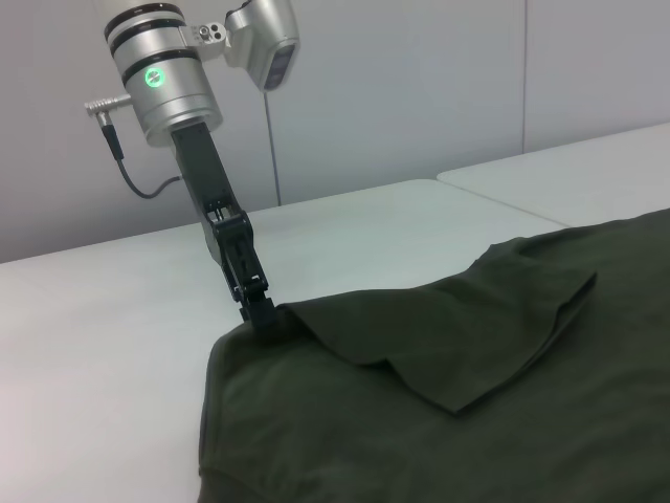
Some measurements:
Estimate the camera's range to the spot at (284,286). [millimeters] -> 567
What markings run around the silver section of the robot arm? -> Dark bands encircle the silver section of the arm.
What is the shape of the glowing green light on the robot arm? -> Round.
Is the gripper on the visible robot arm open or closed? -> It appears closed.
